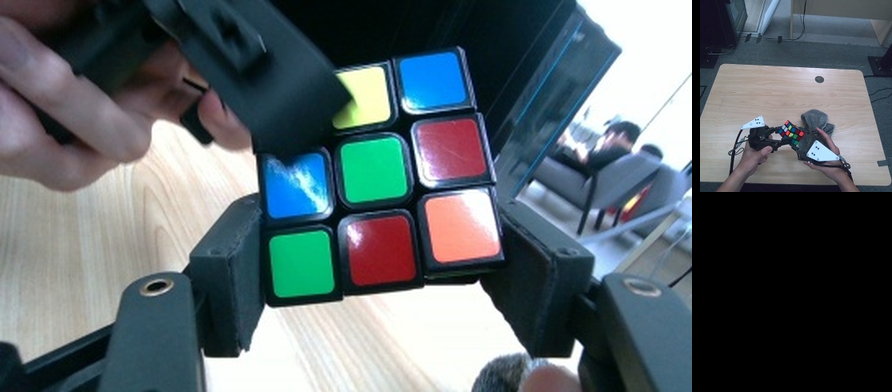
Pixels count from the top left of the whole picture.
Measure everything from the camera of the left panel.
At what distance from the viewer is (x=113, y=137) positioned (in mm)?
136

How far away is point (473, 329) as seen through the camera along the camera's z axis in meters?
0.290

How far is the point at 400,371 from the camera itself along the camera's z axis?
0.226 meters

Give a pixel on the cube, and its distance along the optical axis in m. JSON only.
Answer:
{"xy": [376, 172], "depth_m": 0.083}

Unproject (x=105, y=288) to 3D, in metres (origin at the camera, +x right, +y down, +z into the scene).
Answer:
(-0.134, 0.051, 0.197)

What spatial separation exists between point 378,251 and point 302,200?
2.1 centimetres

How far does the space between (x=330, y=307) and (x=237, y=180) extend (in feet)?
0.537

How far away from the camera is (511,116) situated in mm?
1354

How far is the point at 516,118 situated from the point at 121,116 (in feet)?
4.891

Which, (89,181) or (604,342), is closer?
(604,342)

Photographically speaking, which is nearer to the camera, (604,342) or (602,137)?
(604,342)

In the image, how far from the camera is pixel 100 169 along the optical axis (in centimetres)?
14.9

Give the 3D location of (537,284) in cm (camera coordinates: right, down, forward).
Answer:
(4.0, 1.8, 7.2)

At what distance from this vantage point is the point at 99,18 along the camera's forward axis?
0.423 ft

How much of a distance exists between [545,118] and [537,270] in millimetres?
1978

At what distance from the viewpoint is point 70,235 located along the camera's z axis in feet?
0.714

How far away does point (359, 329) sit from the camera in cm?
24.3

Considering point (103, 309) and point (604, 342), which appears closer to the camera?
point (604, 342)
